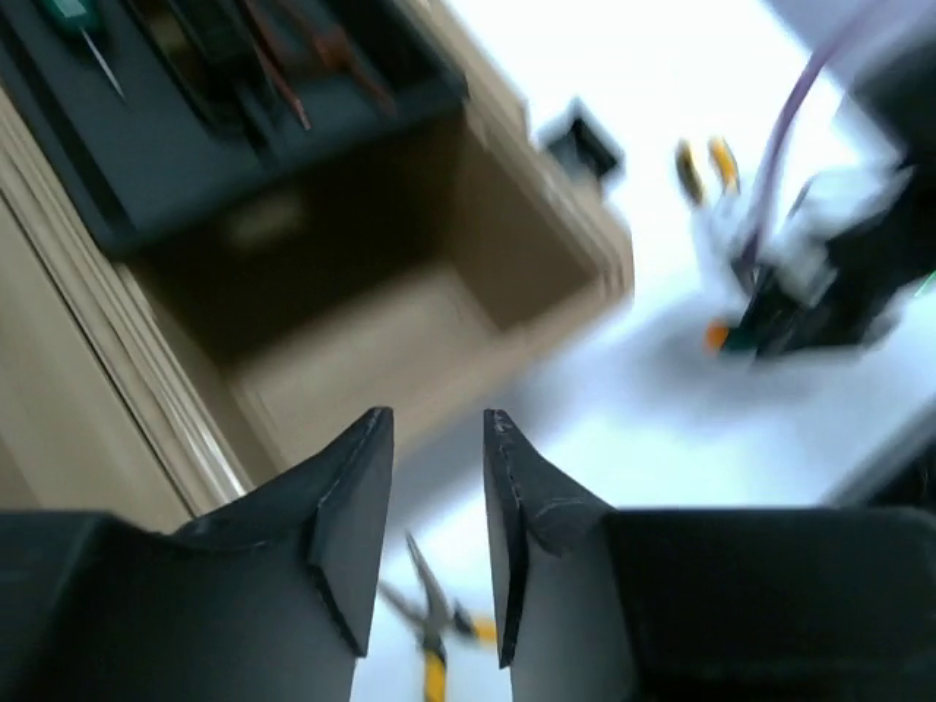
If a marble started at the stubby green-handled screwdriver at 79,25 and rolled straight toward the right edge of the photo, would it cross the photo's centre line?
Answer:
Yes.
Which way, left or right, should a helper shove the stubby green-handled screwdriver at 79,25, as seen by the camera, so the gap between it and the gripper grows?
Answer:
Left.
